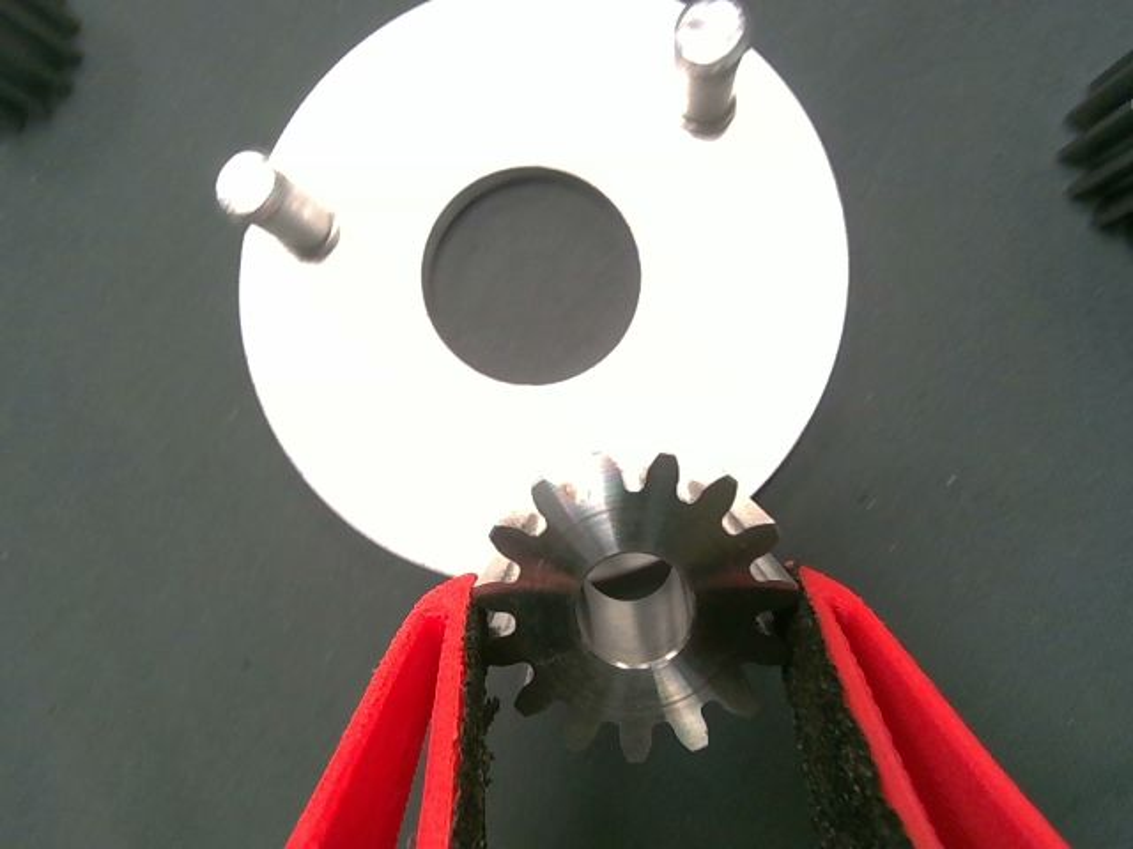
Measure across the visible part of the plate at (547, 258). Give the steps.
Actual size ≈ 13.3 cm
Edge pixels: (243, 342), (833, 180)
Size in the image = sqrt((833 - 243)^2 + (342 - 180)^2) = 612 px
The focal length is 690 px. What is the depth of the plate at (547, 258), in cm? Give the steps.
Depth = focal length * actual size / size in the image = 690 * 13.3 / 612 = 15.0 cm
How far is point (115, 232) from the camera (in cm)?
16.5
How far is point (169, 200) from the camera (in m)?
0.16
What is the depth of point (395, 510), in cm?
14.9
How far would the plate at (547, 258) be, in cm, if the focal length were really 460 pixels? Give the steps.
Depth = focal length * actual size / size in the image = 460 * 13.3 / 612 = 10.0 cm
